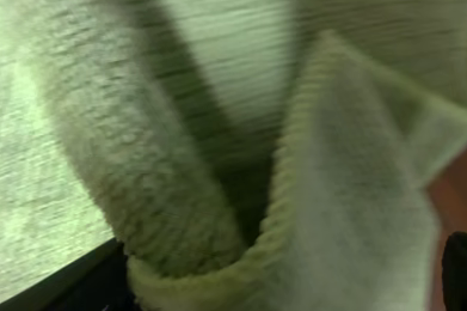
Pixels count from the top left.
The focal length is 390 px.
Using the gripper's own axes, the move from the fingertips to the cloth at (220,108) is 0.024 meters left, 0.022 meters up and 0.044 meters forward.
